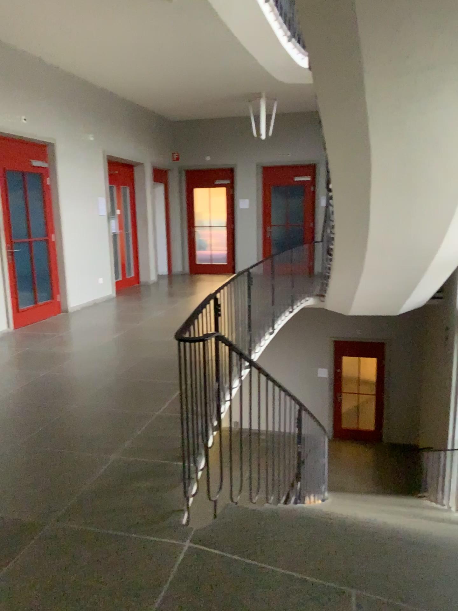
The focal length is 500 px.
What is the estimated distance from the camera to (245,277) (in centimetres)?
471

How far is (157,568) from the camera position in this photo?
2076mm

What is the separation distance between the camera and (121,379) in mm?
4359

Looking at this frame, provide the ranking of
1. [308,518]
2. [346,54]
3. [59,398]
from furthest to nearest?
[59,398]
[346,54]
[308,518]

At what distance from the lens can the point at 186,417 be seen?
245 centimetres

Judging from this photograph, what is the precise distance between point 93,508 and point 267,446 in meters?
1.15

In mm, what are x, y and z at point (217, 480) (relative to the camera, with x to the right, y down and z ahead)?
(-61, 1016, 2832)

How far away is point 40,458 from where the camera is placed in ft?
9.88

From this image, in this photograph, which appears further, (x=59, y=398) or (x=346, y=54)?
(x=59, y=398)

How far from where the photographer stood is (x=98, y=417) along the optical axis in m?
3.57

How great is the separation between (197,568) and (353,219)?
3.52 metres

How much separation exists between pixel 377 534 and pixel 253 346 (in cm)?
268

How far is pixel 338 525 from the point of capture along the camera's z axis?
235 cm

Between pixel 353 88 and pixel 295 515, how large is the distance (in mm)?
2790

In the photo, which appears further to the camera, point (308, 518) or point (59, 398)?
point (59, 398)

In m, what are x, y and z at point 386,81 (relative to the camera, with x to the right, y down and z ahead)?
(1.05, -1.45, 3.35)

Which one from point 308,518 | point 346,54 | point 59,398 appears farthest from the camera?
point 59,398

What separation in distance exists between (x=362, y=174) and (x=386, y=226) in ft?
2.38

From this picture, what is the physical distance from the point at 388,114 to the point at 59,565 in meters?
3.43

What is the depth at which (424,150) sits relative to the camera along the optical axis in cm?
396

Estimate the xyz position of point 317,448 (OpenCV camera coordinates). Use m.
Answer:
(0.83, 1.40, 4.70)

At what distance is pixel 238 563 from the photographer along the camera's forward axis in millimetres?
2088
